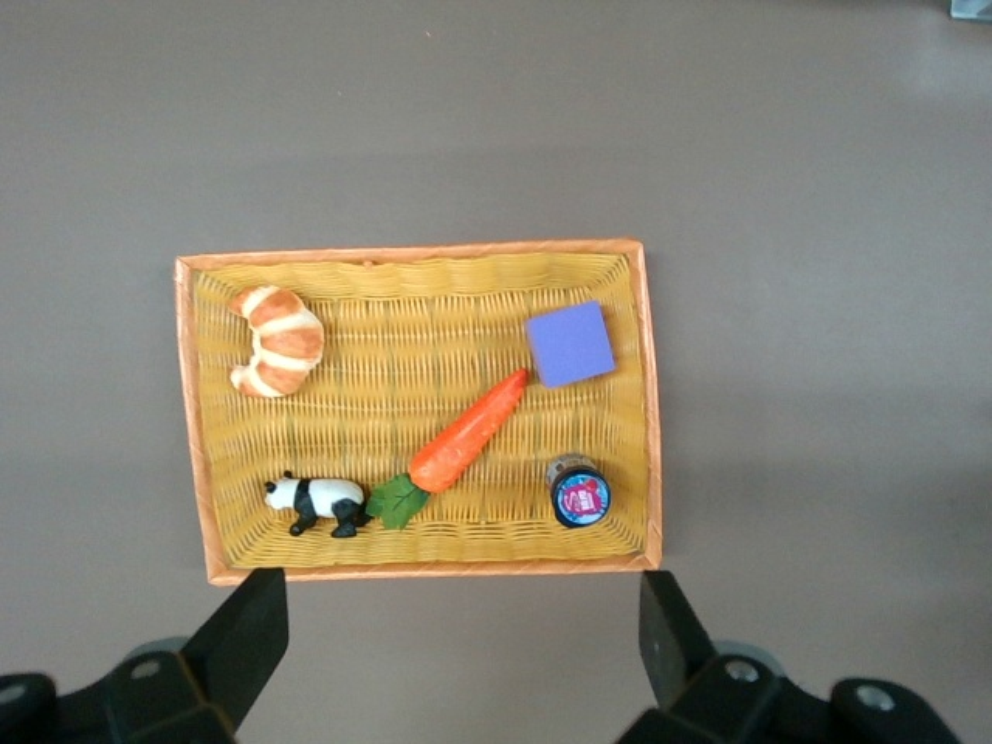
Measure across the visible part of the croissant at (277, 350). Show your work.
Real size ≈ 9.5 cm
Edges: (276, 287), (278, 395)
Size in the image = sqrt((278 - 276)^2 + (395 - 287)^2) = 108 px
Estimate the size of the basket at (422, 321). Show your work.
Real size ≈ 39.9 cm
Edges: (188, 420), (657, 403)
Size in the image = sqrt((657 - 188)^2 + (420 - 403)^2) = 469 px
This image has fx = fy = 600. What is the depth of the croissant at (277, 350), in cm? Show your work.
Distance from the camera = focal length * real size / size in the image = 600 * 9.5 / 108 = 52.8 cm
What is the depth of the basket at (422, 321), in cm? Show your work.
Distance from the camera = focal length * real size / size in the image = 600 * 39.9 / 469 = 51.0 cm
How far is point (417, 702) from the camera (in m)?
0.587
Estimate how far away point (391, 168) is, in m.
0.558
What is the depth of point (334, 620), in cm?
58.2
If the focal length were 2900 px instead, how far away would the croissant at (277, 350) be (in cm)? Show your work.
Distance from the camera = focal length * real size / size in the image = 2900 * 9.5 / 108 = 255.1 cm
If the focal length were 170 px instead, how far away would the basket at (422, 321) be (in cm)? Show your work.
Distance from the camera = focal length * real size / size in the image = 170 * 39.9 / 469 = 14.5 cm
